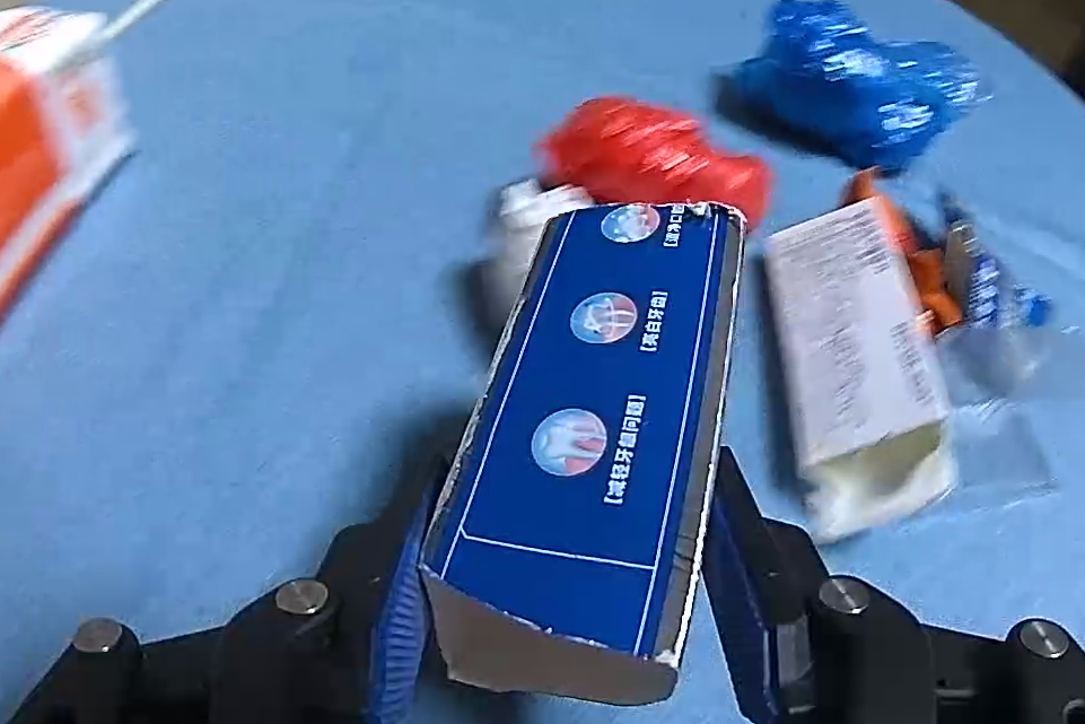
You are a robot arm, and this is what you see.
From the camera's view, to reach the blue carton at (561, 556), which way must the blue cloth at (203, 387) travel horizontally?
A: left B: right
B

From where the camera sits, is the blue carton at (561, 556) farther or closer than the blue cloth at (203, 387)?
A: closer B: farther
A

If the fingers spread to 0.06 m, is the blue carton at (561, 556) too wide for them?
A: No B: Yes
A

